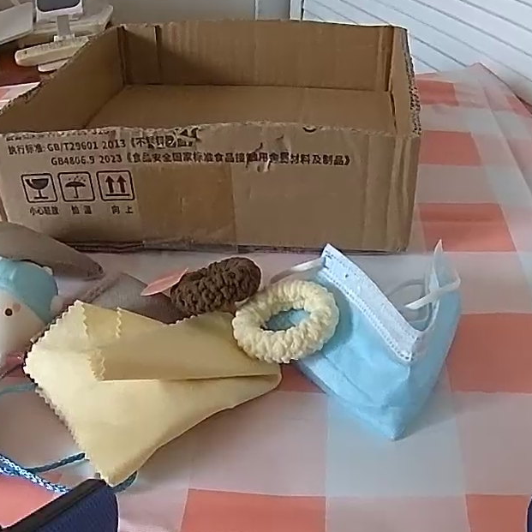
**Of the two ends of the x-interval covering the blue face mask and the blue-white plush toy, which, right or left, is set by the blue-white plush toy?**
left

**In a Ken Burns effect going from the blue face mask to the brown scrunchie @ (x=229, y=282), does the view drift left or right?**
left

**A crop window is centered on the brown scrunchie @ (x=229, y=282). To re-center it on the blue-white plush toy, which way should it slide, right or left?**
left

